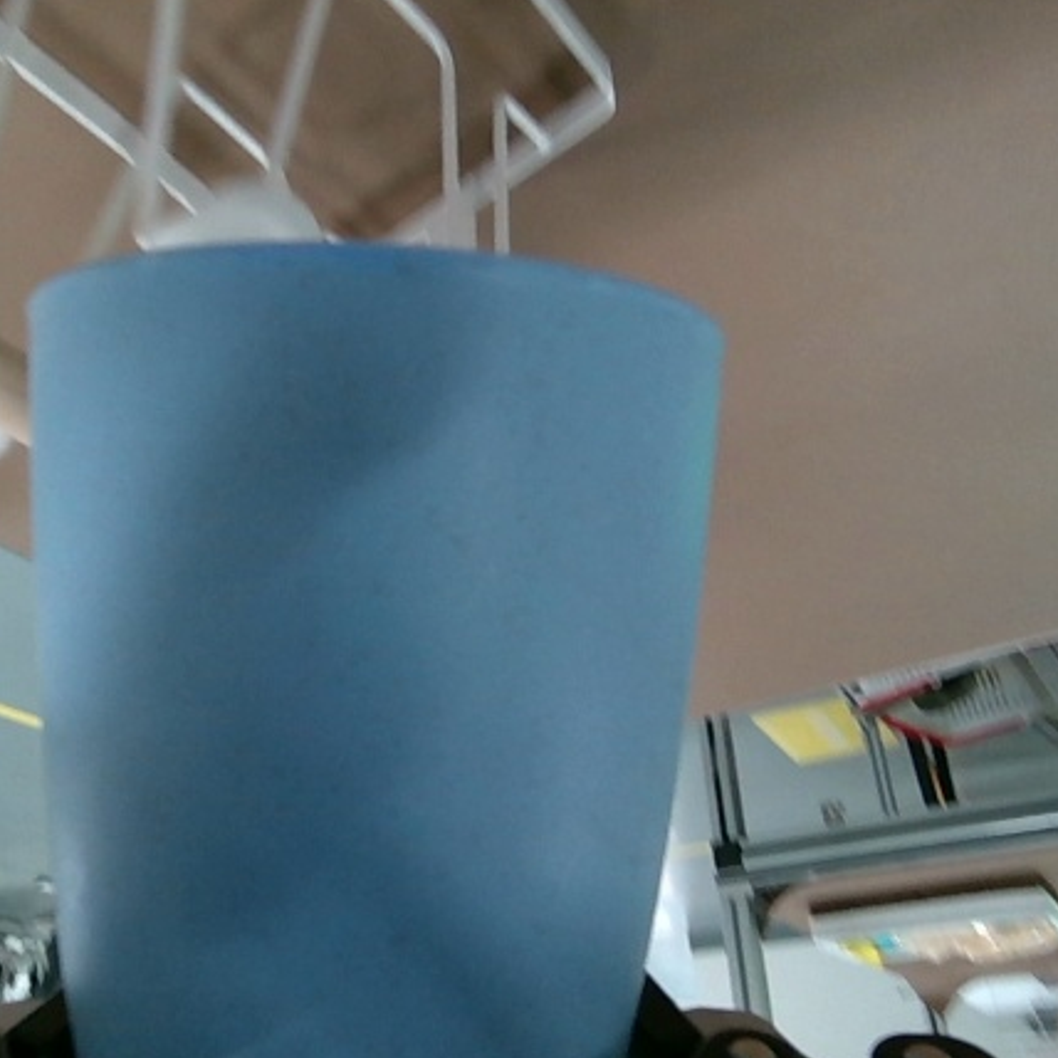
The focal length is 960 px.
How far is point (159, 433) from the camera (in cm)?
8.3
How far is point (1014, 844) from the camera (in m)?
1.057
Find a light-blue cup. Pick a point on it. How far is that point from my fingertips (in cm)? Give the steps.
Where the fingertips would meet: at (380, 931), depth ≈ 16.4 cm
Light-blue cup: at (374, 495), depth ≈ 8.1 cm
Ahead = object depth − fingertip depth = 8.1 − 16.4 = -8.3 cm
Right of the fingertips ≈ 0.5 cm
Down from the fingertips ≈ -6.8 cm
Distance = √(ahead² + right² + down²) = √((-8.3)² + 0.5² + (-6.8)²) = 10.7 cm
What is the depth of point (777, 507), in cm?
48.8
